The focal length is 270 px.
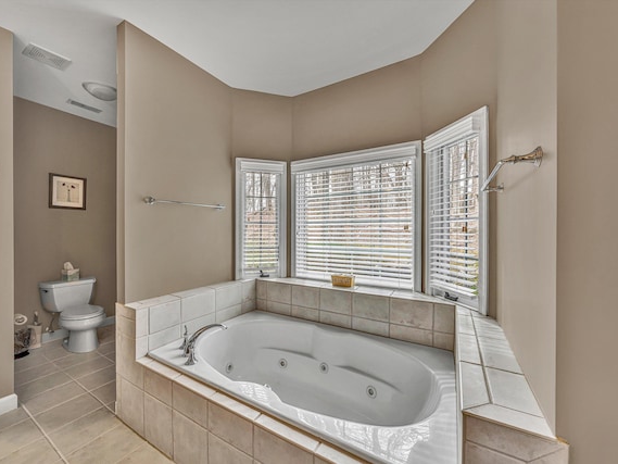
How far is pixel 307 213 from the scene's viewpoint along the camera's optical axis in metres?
2.71

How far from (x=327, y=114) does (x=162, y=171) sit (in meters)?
1.56

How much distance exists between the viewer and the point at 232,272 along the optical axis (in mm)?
2630

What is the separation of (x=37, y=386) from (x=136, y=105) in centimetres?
229

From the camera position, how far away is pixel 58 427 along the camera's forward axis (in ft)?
5.62

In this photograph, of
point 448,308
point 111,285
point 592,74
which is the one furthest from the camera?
point 111,285

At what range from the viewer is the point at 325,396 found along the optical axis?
194cm

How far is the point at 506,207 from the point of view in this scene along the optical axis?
1.28 m

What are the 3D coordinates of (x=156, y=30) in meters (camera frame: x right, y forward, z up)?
(-1.08, 1.94, 1.43)

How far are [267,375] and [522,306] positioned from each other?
185 centimetres

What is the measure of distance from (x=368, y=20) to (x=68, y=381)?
3554mm

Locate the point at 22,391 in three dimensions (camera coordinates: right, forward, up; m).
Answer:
(-2.16, 2.07, -1.20)

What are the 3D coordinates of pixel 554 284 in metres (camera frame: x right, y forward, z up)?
(0.66, 0.70, -0.14)

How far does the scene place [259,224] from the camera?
8.91 ft

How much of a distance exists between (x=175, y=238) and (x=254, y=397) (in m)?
1.40

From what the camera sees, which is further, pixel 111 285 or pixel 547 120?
pixel 111 285

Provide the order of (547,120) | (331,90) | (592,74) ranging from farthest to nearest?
(331,90) > (547,120) > (592,74)

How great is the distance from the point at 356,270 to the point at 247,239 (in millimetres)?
1112

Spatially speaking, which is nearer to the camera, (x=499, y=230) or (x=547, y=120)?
(x=547, y=120)

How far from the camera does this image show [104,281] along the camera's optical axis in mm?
3394

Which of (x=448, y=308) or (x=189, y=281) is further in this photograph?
(x=189, y=281)

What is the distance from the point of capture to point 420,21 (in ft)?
5.84

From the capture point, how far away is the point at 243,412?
4.04ft
